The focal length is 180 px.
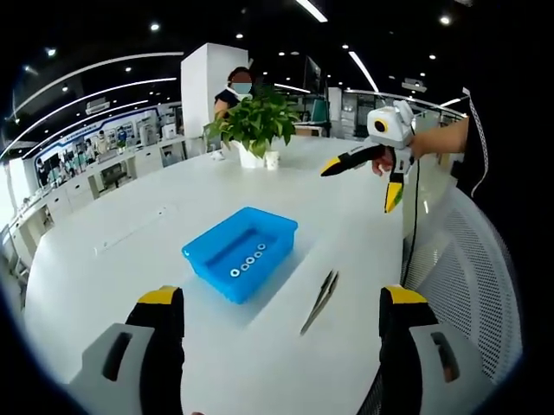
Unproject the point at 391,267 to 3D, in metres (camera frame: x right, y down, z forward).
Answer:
(0.198, 0.106, 0.271)

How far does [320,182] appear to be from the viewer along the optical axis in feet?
2.030

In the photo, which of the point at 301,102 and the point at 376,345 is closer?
the point at 376,345

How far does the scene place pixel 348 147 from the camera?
125.7 cm

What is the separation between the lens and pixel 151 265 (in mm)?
279

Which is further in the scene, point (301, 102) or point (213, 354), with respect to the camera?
point (301, 102)

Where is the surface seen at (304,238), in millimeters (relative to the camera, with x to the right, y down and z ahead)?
(48, 60, 362)

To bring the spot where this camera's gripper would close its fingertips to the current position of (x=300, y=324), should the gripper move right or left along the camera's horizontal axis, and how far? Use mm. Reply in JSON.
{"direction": "right", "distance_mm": 23}

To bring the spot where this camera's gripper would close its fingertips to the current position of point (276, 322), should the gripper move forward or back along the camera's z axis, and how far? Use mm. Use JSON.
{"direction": "forward", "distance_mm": 88}

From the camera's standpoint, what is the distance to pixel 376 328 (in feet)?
0.581

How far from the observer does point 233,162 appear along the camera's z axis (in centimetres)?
90.3

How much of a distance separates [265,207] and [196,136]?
138.09 inches

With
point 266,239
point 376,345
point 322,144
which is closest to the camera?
point 376,345

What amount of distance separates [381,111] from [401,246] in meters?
0.265

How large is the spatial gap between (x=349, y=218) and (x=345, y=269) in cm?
16.8

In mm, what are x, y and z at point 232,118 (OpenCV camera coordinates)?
(-190, -357, 644)

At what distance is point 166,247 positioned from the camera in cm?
33.0

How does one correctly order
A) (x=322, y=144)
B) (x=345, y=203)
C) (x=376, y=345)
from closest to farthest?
(x=376, y=345)
(x=345, y=203)
(x=322, y=144)

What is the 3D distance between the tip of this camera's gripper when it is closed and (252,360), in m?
0.130

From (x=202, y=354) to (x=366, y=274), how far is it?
271 mm

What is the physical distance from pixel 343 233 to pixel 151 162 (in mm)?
2920

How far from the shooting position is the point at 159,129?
3.855 meters

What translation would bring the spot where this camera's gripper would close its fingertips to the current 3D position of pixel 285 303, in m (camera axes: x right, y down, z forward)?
(0.003, 0.075, 0.116)

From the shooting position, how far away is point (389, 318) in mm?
66

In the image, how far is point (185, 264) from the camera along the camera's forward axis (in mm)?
291

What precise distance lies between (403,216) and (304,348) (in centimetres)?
48.2
